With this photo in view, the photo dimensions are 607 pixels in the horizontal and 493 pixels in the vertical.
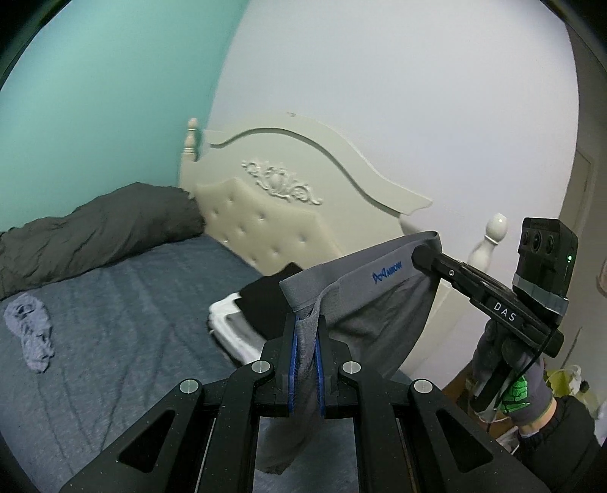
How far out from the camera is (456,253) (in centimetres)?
60.1

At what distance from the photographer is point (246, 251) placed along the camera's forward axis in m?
0.975

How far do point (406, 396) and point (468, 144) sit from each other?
0.708m

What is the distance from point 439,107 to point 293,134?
47.1 centimetres

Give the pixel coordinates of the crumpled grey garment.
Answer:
(32, 329)

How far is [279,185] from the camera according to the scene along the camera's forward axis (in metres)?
0.784

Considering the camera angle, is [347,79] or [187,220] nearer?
[347,79]

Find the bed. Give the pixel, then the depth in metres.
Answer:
(124, 322), 0.599 metres

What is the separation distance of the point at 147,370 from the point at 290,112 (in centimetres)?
89.7

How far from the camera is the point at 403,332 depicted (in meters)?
0.186

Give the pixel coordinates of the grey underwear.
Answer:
(363,299)

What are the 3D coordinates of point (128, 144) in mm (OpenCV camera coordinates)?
(-863, -582, 822)

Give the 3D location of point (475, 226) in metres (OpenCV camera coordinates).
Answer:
(0.496, -0.101, 0.545)

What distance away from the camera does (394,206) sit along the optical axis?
0.568 meters

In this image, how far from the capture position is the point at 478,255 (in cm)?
48.6

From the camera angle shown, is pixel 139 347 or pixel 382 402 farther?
pixel 139 347

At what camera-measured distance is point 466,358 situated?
0.646 m

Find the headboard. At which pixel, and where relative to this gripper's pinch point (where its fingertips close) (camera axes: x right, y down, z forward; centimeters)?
[266,232], offset (-13.8, -14.6, 74.2)

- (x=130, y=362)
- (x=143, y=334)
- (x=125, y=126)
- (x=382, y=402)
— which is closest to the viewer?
(x=382, y=402)

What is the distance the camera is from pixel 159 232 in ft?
2.952

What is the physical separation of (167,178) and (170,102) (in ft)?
1.430
